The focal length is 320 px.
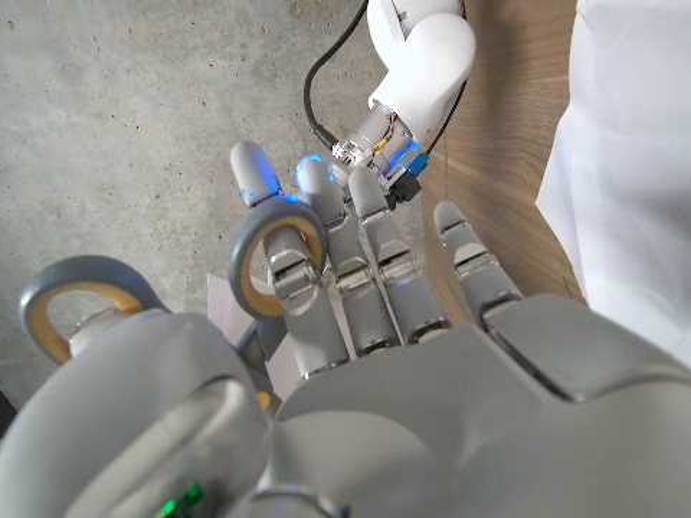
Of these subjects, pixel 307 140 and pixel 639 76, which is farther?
pixel 307 140

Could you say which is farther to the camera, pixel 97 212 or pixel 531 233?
pixel 97 212

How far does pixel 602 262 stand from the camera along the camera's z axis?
25.8 cm

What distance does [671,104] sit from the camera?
7.40 inches

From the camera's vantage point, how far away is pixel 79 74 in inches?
30.16

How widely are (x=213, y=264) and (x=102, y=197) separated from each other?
0.333 metres

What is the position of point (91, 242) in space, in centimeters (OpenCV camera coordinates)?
(-74.6, -4.4, 92.1)

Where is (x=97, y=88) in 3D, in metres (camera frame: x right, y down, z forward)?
(-0.610, -0.384, 0.778)

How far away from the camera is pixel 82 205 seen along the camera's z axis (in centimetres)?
88.0

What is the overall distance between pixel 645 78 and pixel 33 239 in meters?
1.303

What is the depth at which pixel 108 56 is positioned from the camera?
75.5cm

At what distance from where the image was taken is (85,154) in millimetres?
832

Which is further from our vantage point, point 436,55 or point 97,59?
point 97,59

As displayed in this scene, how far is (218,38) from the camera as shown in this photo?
74.8cm

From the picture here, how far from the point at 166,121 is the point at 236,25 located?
0.907 feet

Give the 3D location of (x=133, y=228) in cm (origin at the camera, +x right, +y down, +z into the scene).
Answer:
(-61.3, -8.1, 90.9)

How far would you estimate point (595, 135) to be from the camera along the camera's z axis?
0.251 metres

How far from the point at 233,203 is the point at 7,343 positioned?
0.925 meters

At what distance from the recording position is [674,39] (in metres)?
0.176

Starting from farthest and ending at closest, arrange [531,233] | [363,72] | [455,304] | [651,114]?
[363,72], [455,304], [531,233], [651,114]

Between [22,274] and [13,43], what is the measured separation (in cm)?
58.7

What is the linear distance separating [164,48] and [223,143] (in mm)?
223

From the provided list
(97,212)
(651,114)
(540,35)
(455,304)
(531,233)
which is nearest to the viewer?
(651,114)
